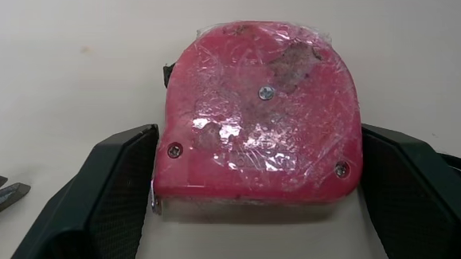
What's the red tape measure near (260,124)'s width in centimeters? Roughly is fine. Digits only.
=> 5
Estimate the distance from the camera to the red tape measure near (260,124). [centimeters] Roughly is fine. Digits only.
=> 8
